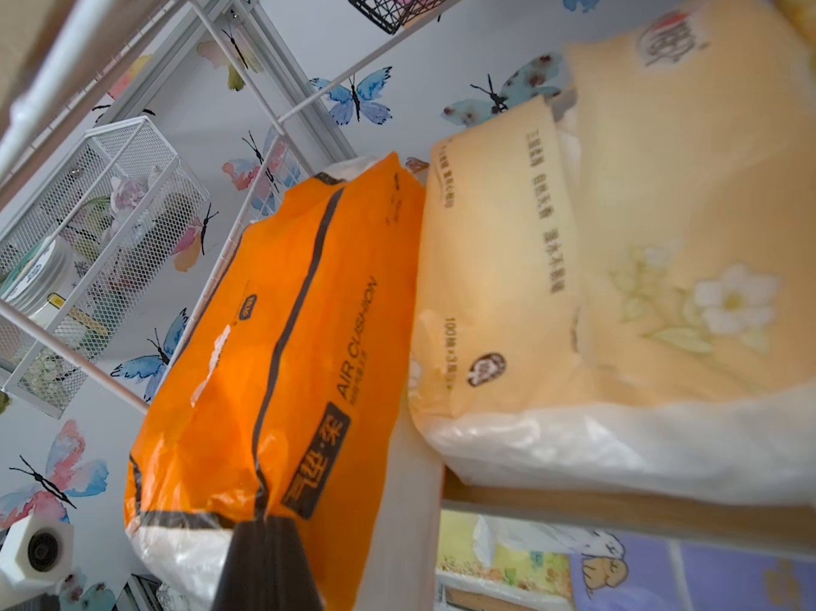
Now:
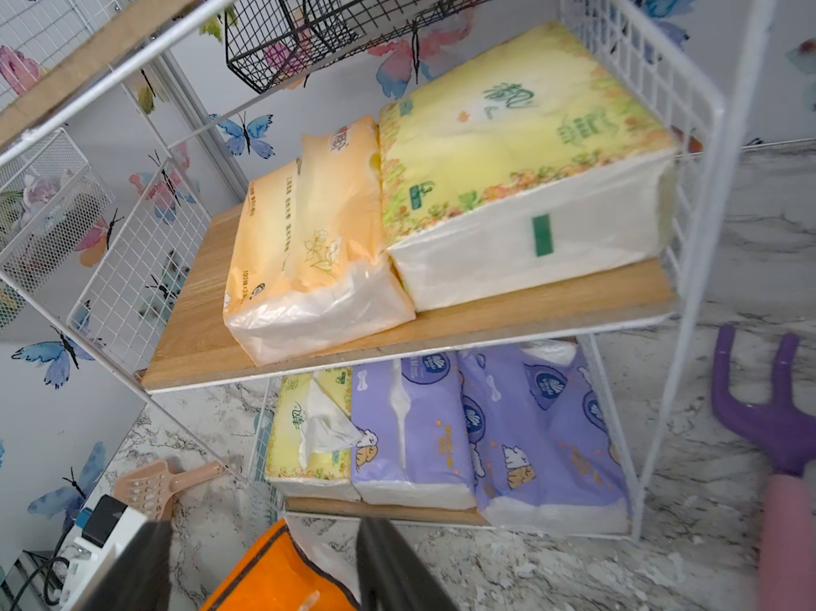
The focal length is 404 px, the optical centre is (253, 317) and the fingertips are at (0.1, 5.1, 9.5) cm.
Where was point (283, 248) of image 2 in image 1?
[548, 284]
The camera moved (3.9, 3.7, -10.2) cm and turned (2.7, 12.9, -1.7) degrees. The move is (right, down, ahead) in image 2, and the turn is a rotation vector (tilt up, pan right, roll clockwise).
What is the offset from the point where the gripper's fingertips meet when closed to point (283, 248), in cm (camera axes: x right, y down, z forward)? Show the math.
Match in image 1: (548, 284)
Lens distortion: small
Without the rotation = (548, 284) rotated by (-2.7, -12.9, 1.7) degrees = (426, 312)
Shift in x = 426 - 283 = 143 px
Pixels from centre = 426 - 253 = 173 px
Depth = (focal length * move right - pixels from centre * move ahead) / shift = (404 * 3.9 - 173 * (-10.2)) / 143 = (1575.6 - (-1764.6)) / 143 = 3340.2 / 143 = 23.4 cm
Right of the camera ~ 1.8 cm
Down from the camera ~ -3.7 cm
From the fingertips = (right, down, depth) - fingertips = (1.8, -3.7, 23.4) - (0.1, 5.1, 9.5) = (1.7, -8.8, 13.9) cm
Would the fingertips close on that exact spot? no
